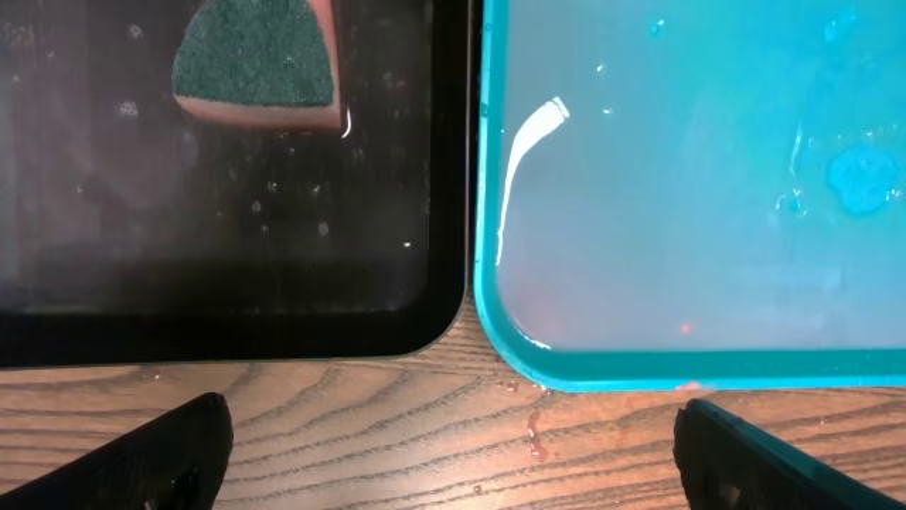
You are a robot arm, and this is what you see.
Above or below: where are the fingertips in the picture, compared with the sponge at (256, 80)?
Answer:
below
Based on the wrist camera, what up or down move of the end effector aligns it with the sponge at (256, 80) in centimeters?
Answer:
5.9 cm up
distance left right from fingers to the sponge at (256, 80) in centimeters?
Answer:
6.3 cm left
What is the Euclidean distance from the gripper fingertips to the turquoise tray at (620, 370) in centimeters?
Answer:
around 12.7 cm
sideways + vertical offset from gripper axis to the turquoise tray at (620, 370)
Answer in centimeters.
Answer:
7.2 cm right and 5.9 cm down
